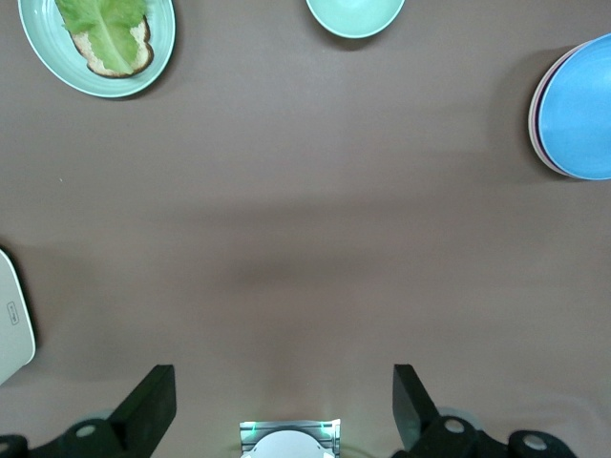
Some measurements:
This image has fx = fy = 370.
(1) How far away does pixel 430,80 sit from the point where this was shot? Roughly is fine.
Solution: It's about 55 cm away.
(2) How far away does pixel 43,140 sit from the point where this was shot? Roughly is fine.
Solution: It's about 55 cm away.
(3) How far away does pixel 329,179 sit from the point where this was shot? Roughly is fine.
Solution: It's about 58 cm away.
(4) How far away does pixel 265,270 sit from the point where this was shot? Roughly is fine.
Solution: It's about 62 cm away.
